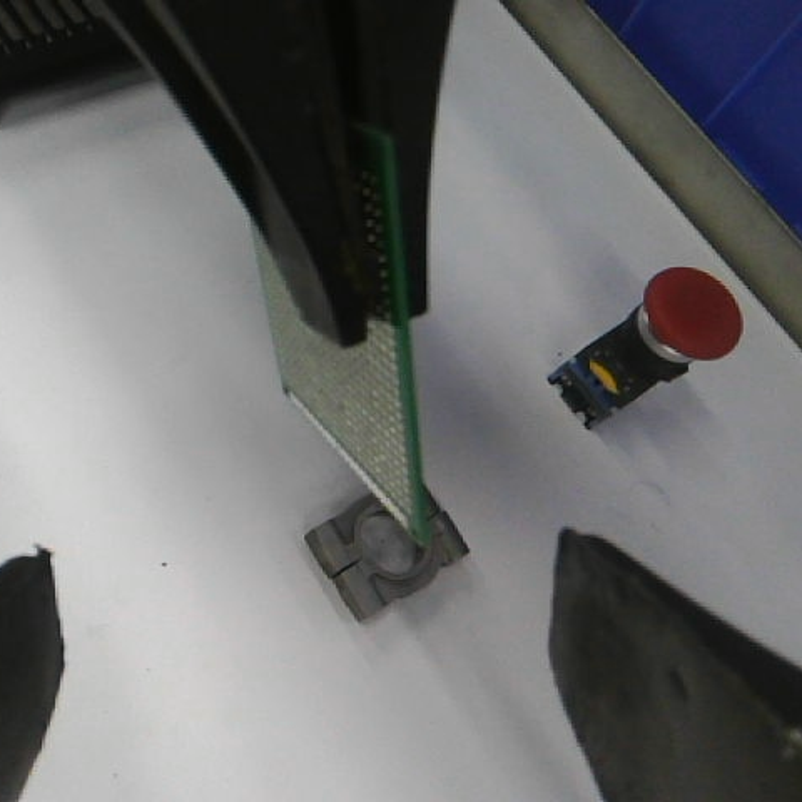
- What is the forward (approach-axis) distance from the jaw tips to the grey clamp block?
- Around 6.4 inches forward.
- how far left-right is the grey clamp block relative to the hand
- Estimate: 0.9 inches to the right.
